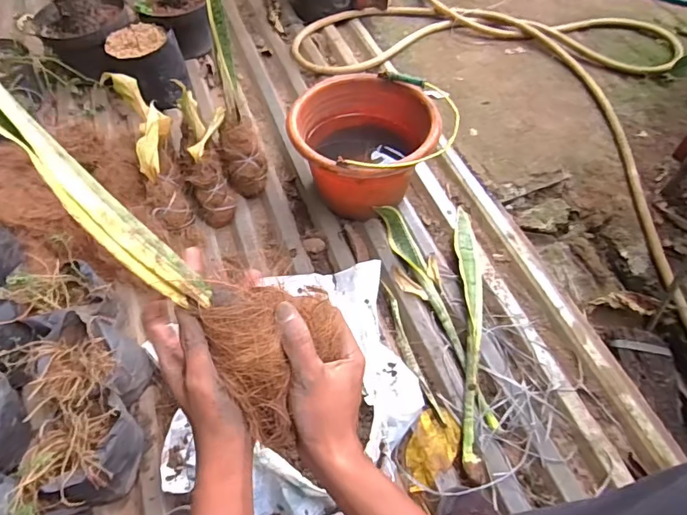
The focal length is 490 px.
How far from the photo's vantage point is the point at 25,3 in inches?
57.48

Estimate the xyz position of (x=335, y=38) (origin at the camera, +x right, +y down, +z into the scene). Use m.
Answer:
(-0.022, -0.620, 1.369)

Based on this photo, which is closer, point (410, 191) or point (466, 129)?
point (410, 191)

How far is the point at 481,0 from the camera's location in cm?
157.8

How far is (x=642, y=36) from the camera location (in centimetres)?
138.6

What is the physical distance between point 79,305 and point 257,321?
52.7 centimetres

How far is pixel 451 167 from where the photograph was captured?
1.078 meters

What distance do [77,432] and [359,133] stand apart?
2.474 ft

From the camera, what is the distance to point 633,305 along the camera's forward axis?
0.932 m

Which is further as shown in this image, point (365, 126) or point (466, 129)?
point (466, 129)

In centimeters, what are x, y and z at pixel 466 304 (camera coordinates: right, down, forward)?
(22.4, 8.5, 88.2)

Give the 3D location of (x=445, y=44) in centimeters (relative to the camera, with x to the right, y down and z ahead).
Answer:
(28.7, -60.2, 137.2)

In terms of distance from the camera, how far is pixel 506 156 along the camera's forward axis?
1.121m

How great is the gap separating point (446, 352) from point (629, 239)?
0.501 metres

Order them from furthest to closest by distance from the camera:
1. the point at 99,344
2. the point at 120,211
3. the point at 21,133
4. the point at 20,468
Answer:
1. the point at 99,344
2. the point at 20,468
3. the point at 120,211
4. the point at 21,133

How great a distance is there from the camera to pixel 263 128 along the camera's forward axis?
3.896ft

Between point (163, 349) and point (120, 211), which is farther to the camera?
point (163, 349)

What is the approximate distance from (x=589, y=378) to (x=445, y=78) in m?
0.840

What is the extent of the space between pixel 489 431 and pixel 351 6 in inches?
48.62

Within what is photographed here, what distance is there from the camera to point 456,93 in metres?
1.229

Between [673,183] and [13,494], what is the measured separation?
133.4 centimetres

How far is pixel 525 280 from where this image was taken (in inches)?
36.21

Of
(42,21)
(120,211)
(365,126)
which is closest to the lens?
(120,211)
